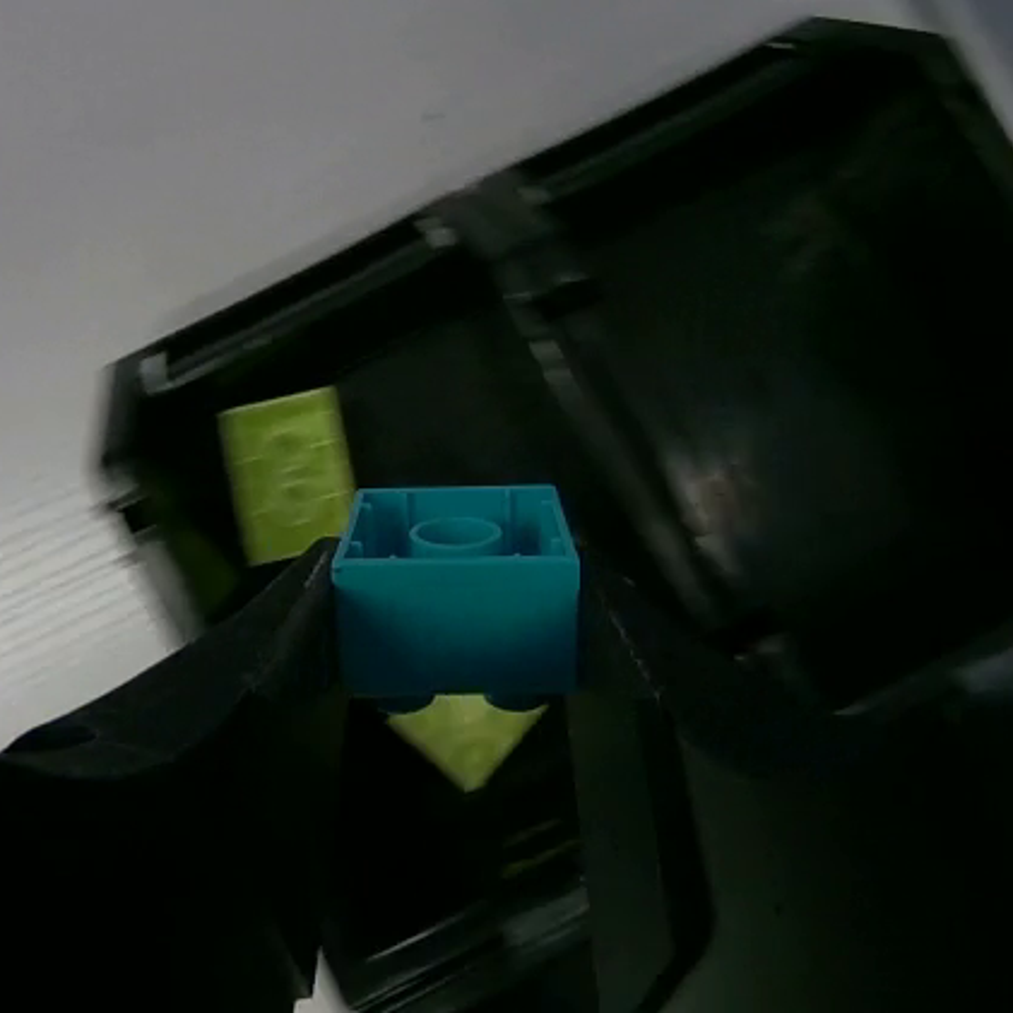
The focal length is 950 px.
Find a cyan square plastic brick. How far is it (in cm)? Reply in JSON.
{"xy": [453, 583], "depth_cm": 12.4}
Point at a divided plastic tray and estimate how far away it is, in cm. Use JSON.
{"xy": [850, 318], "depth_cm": 30.5}
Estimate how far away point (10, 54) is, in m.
0.331
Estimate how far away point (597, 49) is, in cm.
32.6
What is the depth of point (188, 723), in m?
0.079
